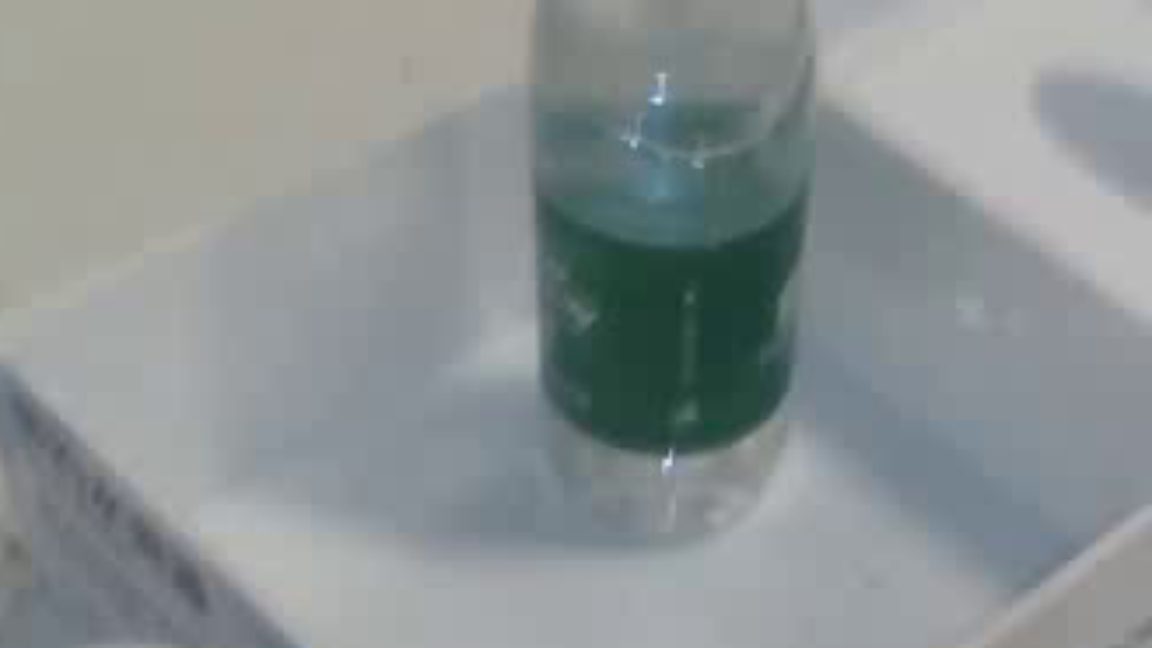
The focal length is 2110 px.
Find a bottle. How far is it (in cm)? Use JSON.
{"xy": [670, 15], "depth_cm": 41.0}
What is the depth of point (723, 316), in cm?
45.4
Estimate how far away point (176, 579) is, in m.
0.414
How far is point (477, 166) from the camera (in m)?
0.507
